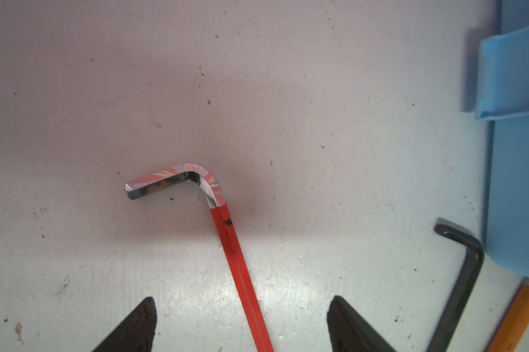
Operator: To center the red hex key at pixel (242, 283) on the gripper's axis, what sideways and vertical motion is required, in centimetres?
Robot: 0.2 cm to the right, then 2.3 cm down
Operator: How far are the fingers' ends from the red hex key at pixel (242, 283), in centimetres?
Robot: 4.2 cm
